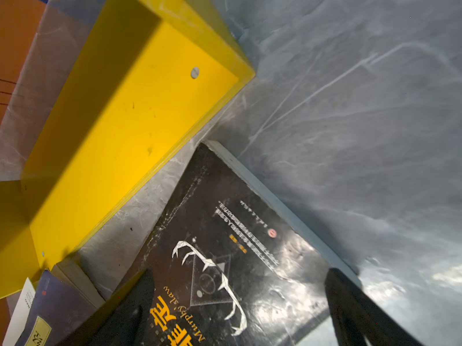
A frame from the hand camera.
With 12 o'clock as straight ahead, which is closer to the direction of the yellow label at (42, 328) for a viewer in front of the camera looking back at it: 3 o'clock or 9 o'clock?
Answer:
3 o'clock
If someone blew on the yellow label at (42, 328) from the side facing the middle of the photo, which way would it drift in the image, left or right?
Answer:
left
